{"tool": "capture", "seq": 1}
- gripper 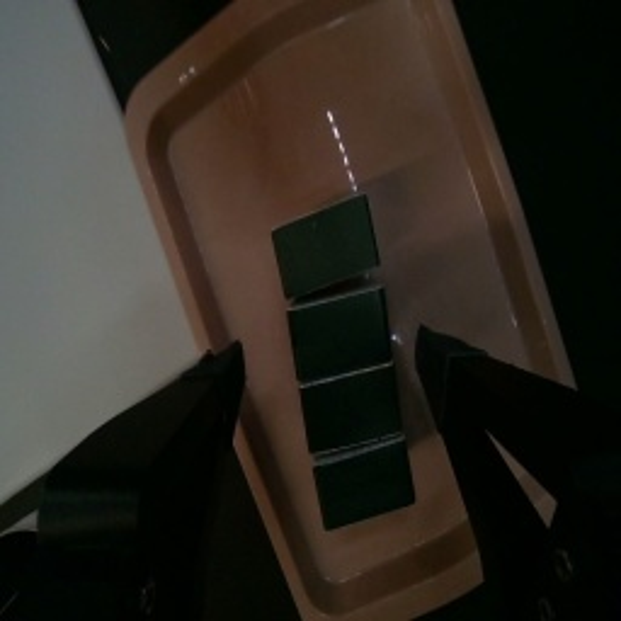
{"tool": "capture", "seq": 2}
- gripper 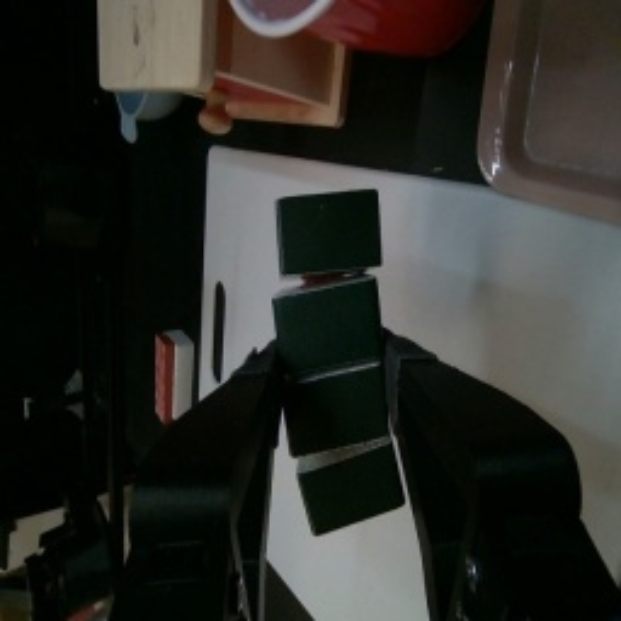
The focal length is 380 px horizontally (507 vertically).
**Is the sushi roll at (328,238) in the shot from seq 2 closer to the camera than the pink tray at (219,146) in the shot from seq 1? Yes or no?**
yes

